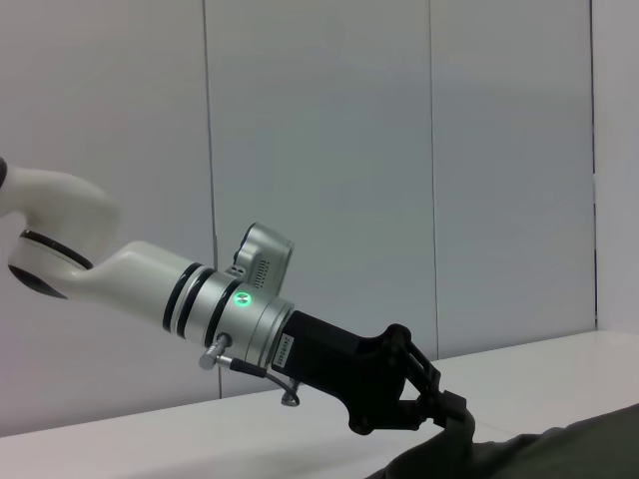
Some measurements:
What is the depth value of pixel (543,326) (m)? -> 1.203 m
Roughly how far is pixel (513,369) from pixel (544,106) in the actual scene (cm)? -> 53.0 cm
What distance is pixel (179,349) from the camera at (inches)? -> 33.4 in
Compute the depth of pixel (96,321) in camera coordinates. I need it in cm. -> 79.6 cm
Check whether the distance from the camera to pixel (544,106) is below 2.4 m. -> yep
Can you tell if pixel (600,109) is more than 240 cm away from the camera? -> nope
